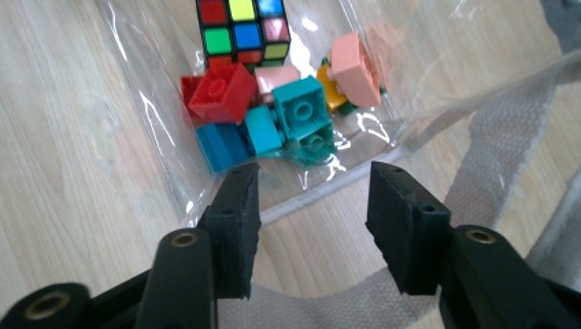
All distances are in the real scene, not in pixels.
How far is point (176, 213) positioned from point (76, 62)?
0.438 feet

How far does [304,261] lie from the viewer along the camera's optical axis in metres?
0.235

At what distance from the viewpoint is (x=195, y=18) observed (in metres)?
0.240

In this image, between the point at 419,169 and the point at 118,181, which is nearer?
the point at 118,181

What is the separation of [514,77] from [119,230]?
382mm

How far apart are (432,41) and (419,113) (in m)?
0.073

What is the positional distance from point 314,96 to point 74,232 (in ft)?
0.628

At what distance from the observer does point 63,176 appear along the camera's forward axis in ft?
0.684

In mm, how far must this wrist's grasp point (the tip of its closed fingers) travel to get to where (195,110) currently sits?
119

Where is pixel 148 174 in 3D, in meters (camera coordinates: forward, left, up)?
(0.220, 0.105, -0.008)

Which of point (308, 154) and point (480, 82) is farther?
point (480, 82)

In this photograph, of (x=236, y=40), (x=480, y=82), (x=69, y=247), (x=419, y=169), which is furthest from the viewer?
(x=480, y=82)

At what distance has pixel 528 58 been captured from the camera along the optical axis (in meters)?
0.303

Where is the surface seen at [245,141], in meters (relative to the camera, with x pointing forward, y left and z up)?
(0.212, 0.031, 0.016)

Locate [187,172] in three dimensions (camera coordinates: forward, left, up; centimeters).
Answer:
(22.5, 7.8, -0.6)

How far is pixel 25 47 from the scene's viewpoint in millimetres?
213

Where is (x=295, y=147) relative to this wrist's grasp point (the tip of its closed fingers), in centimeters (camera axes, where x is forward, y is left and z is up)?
(10.7, 0.5, 1.9)

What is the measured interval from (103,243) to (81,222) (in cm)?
2.1

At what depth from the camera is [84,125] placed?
0.215 metres

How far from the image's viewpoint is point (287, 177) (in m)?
0.238

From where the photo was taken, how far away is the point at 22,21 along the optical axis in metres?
0.215

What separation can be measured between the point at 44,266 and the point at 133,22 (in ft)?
0.614

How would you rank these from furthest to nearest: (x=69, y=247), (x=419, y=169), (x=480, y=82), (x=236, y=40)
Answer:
1. (x=480, y=82)
2. (x=419, y=169)
3. (x=69, y=247)
4. (x=236, y=40)

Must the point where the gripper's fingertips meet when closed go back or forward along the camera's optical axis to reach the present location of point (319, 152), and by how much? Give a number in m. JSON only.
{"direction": "forward", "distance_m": 0.117}

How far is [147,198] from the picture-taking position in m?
0.218

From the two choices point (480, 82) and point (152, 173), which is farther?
point (480, 82)

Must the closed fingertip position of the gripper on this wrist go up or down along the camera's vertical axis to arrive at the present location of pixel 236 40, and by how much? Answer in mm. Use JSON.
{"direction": "up", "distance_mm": 83}
